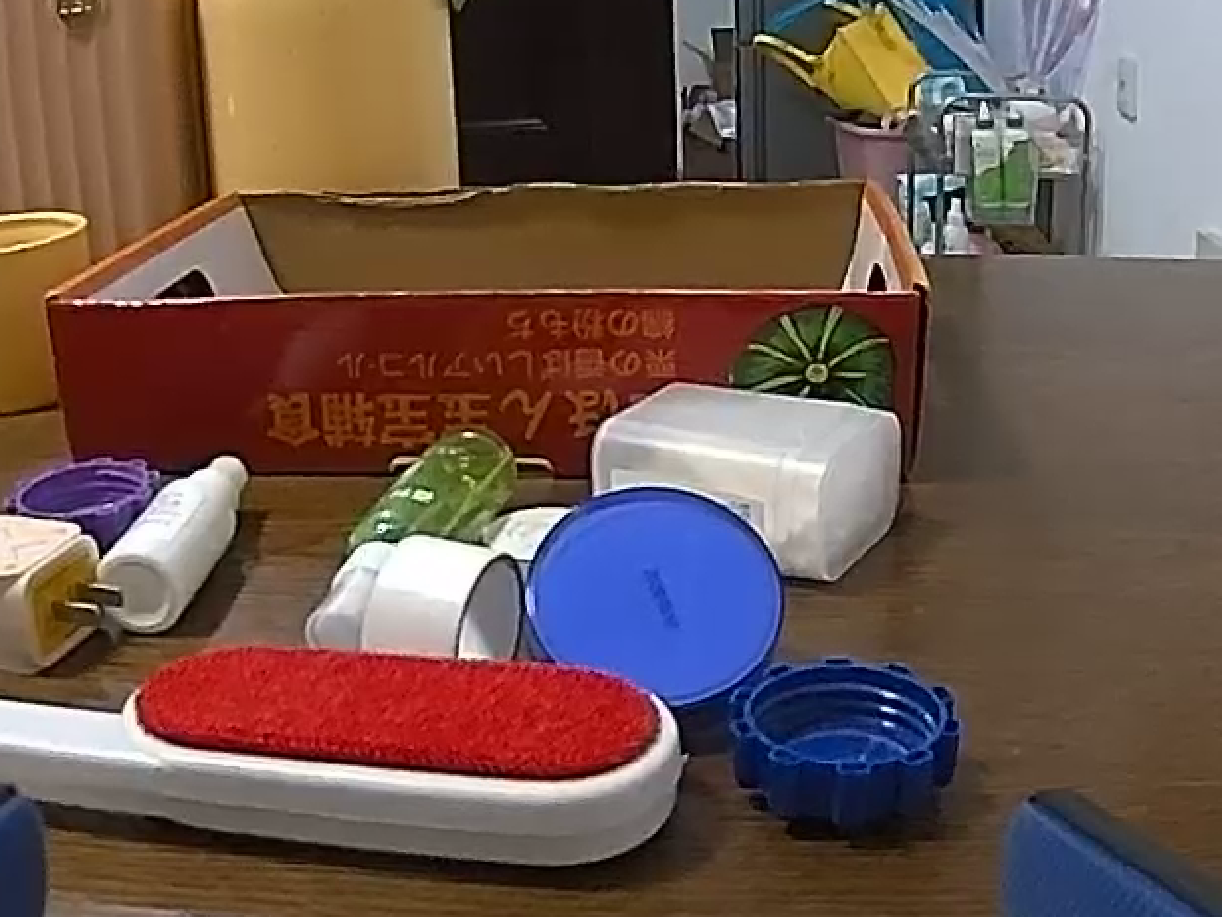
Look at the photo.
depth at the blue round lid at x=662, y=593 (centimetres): 37.4
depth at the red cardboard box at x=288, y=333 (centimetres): 52.9
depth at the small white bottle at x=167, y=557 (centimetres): 43.1
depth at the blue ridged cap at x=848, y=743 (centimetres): 33.9
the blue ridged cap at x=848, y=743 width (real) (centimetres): 5.2
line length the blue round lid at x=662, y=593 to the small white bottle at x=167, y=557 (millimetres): 152
